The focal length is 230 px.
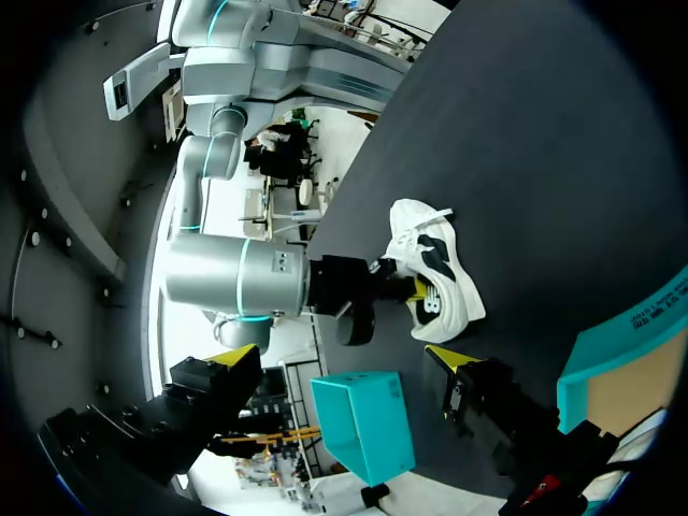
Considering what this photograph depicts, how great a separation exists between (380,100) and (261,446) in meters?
3.022

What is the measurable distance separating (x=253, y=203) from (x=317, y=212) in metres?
1.361

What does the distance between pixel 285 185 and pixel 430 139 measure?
12.923 feet

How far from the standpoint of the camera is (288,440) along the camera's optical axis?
1956 millimetres

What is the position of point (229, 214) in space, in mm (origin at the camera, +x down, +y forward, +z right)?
(-874, 3621, -1997)

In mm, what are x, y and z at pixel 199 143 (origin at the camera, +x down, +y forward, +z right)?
(-333, 473, -395)

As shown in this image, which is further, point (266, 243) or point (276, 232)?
point (276, 232)

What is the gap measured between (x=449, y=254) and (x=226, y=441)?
262.4 centimetres

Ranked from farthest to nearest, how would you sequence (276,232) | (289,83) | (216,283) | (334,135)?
(276,232) → (334,135) → (289,83) → (216,283)

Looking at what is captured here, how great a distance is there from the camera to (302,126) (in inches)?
157.12

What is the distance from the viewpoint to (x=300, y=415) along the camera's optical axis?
2710 mm

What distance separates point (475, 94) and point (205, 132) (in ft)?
2.850

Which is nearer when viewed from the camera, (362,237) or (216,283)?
(216,283)

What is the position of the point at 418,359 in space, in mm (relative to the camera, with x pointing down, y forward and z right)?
(212, 450, 169)

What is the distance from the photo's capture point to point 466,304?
316 mm

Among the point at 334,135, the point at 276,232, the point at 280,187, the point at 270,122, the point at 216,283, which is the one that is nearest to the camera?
the point at 216,283

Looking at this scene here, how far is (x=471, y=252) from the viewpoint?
33.8 cm

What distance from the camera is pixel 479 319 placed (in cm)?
31.7

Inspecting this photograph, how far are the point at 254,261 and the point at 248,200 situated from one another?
4127 millimetres

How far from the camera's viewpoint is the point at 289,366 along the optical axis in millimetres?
2869

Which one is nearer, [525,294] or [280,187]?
[525,294]

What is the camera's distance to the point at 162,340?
2.353 m

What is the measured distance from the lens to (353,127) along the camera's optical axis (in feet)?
7.719
